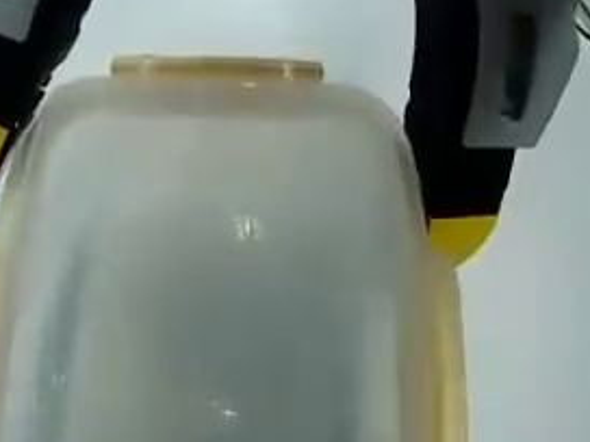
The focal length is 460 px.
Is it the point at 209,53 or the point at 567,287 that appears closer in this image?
the point at 567,287

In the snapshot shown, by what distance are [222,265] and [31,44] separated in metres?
0.077

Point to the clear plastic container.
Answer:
[202,419]

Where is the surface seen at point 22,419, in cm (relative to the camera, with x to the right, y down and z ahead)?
(-7.1, 5.1, 9.7)

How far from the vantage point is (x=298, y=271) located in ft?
0.427

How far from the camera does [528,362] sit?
0.567 ft

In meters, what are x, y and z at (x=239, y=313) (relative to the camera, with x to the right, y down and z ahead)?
(-0.015, 0.025, 0.123)

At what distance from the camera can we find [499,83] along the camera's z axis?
3.29 inches

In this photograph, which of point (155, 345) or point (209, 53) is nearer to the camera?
point (155, 345)

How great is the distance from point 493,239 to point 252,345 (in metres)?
0.134

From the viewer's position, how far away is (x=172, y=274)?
0.124 metres

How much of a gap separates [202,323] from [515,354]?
0.134m

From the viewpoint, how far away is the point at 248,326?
0.122 m

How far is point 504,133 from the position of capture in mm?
93

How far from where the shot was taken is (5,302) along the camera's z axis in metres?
0.109

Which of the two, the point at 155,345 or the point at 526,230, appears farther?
the point at 526,230

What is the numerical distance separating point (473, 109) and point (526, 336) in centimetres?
13.1

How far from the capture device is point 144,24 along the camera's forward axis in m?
0.240
